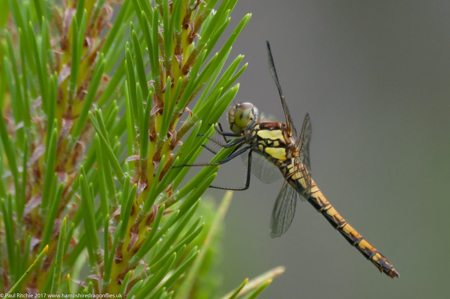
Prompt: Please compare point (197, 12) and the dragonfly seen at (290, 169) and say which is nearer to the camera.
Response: point (197, 12)

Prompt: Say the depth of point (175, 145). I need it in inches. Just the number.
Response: 2.0

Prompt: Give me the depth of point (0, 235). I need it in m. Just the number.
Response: 0.051

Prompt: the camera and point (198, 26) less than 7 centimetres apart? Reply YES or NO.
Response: YES.

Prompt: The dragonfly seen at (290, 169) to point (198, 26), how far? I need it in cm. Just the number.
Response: 4.1

